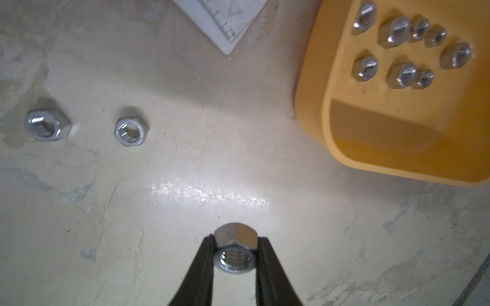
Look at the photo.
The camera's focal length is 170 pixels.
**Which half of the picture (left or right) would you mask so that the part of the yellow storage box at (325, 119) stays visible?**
Left

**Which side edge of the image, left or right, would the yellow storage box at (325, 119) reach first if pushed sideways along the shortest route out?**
Right

